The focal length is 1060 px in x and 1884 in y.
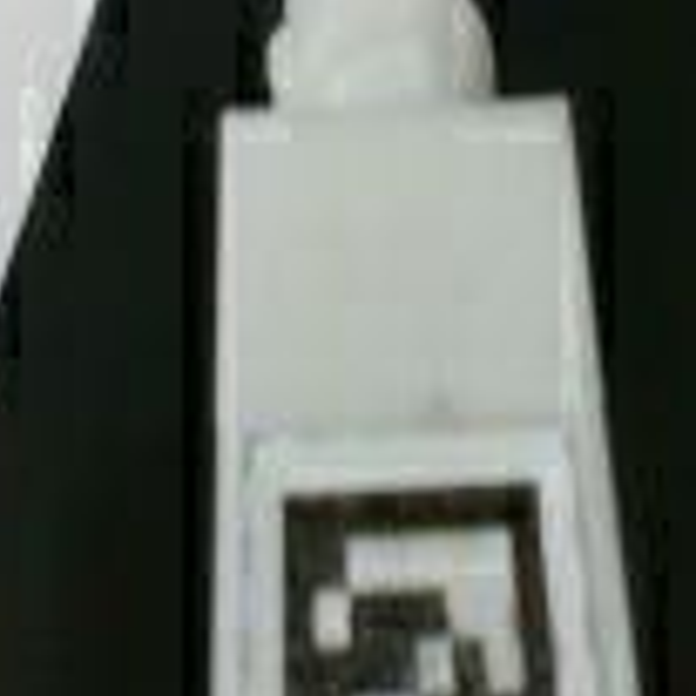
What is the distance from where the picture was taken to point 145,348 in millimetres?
124

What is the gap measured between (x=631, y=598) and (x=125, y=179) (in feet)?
0.218

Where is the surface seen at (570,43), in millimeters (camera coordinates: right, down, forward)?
(30, -23, 143)

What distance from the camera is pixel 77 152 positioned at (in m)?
0.133

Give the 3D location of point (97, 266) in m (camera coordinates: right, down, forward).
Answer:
(-0.030, -0.005, 0.127)

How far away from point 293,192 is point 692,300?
6.2 cm

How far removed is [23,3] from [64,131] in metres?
0.014

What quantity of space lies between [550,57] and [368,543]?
7.6cm

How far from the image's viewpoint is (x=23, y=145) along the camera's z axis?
133mm

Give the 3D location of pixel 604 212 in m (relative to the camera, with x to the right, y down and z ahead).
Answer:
(0.032, -0.009, 0.133)

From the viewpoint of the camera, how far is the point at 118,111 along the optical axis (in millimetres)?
136

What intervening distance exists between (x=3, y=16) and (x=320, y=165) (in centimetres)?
7.0

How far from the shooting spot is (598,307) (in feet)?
0.417

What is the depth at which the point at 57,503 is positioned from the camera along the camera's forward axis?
4.57 inches

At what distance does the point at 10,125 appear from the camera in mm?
134

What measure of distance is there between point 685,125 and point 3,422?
0.087 m

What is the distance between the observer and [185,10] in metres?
0.142

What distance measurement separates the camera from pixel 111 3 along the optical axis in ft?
0.467
